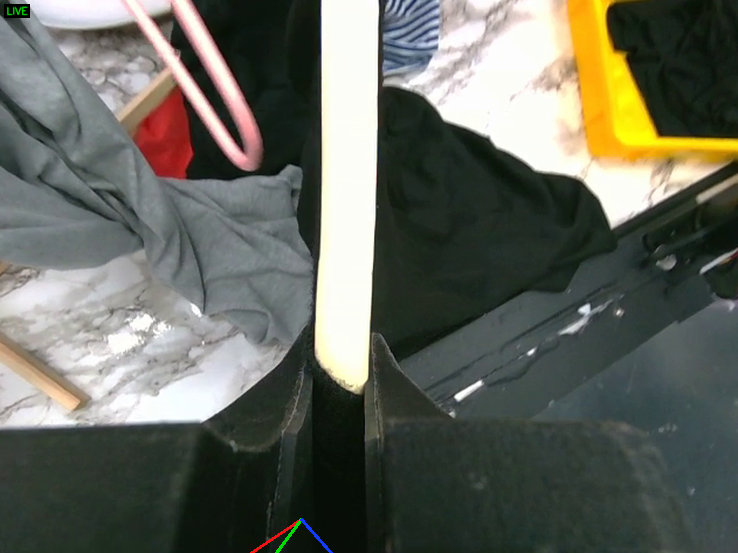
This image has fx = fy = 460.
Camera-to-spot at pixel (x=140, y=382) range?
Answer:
42 cm
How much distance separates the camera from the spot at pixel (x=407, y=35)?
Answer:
49 cm
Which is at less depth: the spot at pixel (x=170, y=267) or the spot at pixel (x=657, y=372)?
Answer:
The spot at pixel (x=170, y=267)
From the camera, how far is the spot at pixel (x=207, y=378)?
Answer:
43 cm
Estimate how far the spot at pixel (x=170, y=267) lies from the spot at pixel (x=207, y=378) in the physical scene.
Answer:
12 cm
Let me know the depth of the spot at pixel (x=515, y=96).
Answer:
56 cm
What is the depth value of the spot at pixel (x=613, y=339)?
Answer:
53 cm
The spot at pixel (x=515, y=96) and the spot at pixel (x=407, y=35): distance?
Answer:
16 cm
